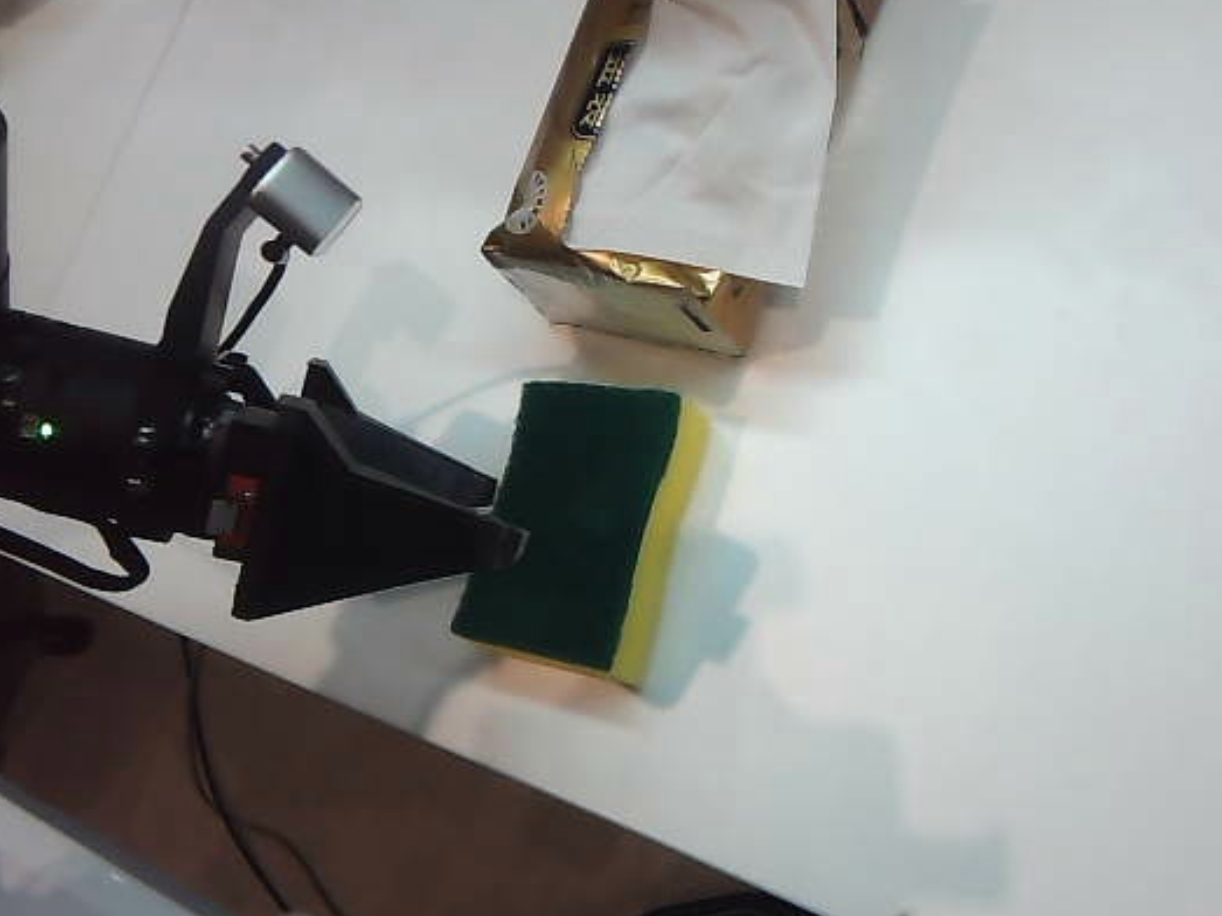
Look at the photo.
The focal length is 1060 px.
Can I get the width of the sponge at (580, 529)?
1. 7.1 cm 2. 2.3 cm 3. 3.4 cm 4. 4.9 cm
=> 1
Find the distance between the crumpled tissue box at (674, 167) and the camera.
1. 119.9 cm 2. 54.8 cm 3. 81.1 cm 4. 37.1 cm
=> 4
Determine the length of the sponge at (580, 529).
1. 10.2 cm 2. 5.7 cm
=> 1
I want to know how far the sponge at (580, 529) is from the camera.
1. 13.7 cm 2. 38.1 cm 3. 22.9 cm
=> 2
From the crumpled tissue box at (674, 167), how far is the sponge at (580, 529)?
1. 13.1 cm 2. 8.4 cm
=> 1
